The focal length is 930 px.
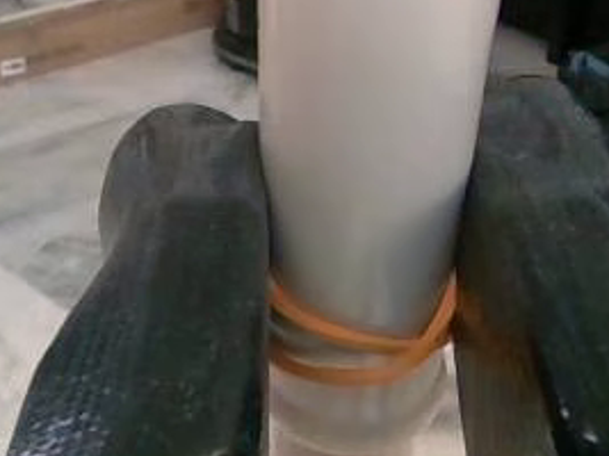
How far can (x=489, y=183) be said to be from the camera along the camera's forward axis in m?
0.09

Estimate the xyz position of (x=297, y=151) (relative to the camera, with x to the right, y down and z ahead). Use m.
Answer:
(-0.001, -0.007, 0.080)

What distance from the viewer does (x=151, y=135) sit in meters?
0.10

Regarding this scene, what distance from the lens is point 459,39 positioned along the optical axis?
0.263 ft

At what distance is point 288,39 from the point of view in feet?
0.26

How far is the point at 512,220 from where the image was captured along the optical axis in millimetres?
81

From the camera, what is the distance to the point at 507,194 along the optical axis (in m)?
0.08

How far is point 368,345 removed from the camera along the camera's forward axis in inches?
3.50

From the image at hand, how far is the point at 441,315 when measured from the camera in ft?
0.31

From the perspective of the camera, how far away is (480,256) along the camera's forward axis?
84mm
